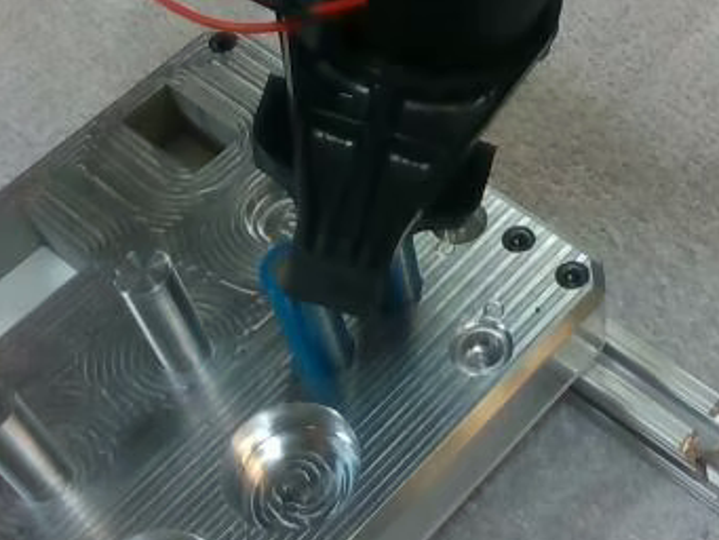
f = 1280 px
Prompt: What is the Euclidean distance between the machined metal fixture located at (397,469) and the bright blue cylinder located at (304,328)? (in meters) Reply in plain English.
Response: A straight line from the machined metal fixture located at (397,469) to the bright blue cylinder located at (304,328) would be 0.048 m long.

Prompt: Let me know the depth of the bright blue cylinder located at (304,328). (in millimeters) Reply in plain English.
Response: The bright blue cylinder located at (304,328) is at a depth of 367 mm.

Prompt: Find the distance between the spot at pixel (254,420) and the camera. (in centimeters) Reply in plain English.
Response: Along the camera's viewing axis, the spot at pixel (254,420) is 38.3 cm out.

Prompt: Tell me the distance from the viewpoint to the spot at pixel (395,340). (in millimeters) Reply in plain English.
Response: Measured from the camera, the spot at pixel (395,340) is 390 mm away.

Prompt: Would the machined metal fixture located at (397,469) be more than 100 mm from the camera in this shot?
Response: Yes.

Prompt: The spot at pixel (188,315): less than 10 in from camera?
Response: No.

